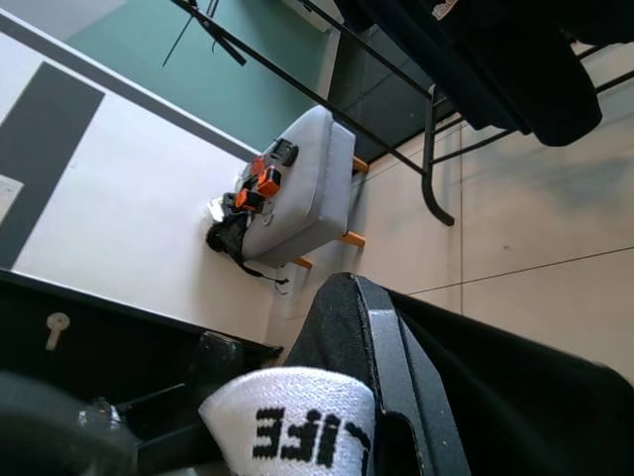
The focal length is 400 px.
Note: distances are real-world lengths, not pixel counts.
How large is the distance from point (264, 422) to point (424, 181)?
3.729 feet

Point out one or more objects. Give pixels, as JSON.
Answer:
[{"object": "white lettered band", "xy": [292, 425]}, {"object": "grey bench", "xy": [302, 188]}]

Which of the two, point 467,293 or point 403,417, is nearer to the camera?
point 403,417

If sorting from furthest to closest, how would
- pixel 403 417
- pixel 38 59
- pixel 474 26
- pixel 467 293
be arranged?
pixel 38 59, pixel 467 293, pixel 474 26, pixel 403 417

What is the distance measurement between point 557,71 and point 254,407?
2.663 ft

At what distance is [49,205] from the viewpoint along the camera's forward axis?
4.280 feet

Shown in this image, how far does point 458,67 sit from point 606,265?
50.1 cm

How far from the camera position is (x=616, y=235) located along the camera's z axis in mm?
811

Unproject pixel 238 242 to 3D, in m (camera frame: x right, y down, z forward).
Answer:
(-0.290, 0.036, 1.481)

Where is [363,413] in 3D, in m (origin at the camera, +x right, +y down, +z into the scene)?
(0.007, 0.028, 0.063)

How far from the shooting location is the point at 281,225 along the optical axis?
1.317m

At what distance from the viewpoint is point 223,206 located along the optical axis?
155.7 centimetres

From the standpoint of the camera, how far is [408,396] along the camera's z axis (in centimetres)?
6.7

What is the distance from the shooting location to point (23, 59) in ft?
4.558

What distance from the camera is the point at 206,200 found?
5.352 feet

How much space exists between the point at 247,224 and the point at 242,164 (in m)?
0.406

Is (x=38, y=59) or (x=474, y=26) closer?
(x=474, y=26)

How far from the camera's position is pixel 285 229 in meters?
1.317
